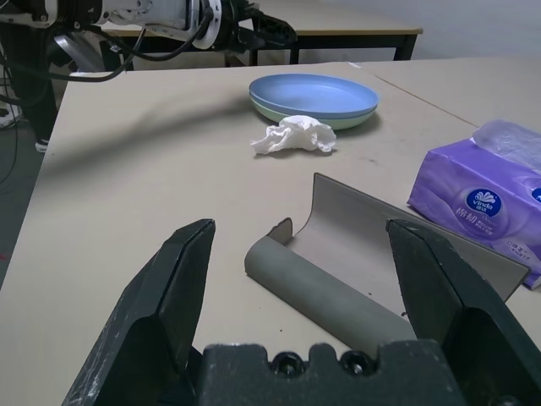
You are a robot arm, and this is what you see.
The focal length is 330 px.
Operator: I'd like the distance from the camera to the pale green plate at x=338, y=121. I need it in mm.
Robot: The camera is 440 millimetres from the pale green plate at x=338, y=121.
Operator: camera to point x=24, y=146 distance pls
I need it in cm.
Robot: 194.6 centimetres.
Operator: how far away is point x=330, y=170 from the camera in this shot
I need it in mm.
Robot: About 376 millimetres.
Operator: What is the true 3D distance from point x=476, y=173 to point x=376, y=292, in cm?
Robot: 12.5 centimetres or so.
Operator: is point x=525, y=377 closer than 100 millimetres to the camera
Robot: Yes.
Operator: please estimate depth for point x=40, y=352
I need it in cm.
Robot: 18.6 centimetres from the camera.
